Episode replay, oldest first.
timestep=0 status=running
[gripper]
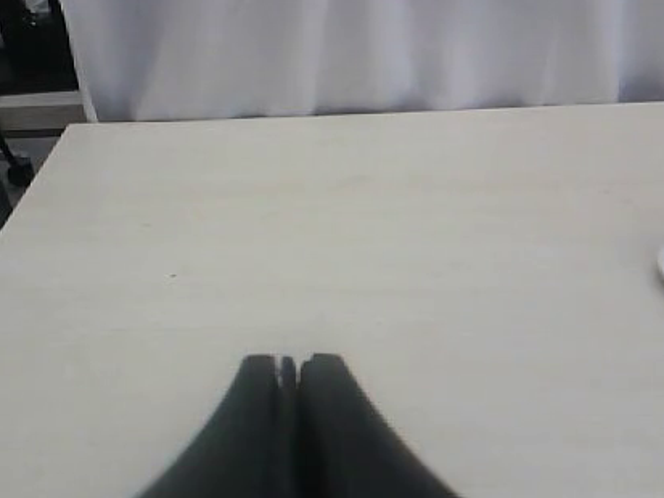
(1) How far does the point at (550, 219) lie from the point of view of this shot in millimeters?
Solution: 539
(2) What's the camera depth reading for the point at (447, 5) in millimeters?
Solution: 666
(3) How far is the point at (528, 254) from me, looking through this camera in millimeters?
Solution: 505
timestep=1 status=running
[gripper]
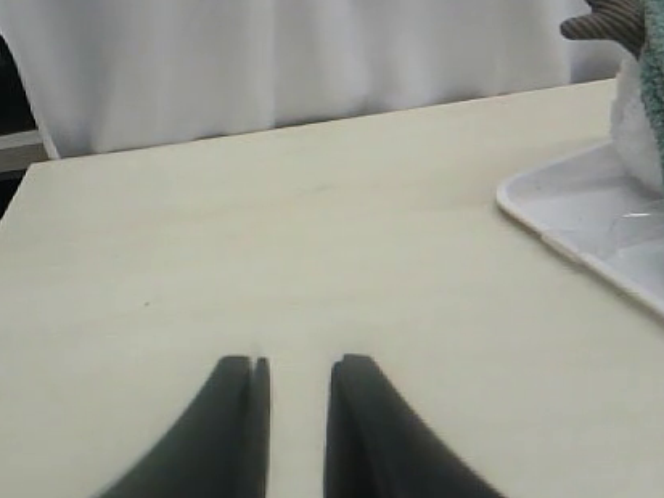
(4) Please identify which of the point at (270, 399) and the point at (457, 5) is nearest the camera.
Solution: point at (270, 399)
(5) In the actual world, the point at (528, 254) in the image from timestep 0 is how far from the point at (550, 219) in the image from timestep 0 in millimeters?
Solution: 48
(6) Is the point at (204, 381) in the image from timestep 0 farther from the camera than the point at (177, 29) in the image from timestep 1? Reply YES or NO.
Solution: NO
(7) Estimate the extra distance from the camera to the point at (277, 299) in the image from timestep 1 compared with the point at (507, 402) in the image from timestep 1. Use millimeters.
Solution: 97
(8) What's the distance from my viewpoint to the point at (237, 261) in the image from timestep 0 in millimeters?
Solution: 514
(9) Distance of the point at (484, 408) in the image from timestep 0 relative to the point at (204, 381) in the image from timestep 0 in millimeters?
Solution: 144
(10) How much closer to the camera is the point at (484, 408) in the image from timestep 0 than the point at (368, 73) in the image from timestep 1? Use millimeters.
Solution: 309
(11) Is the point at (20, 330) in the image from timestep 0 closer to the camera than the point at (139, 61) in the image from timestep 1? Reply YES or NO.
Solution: YES
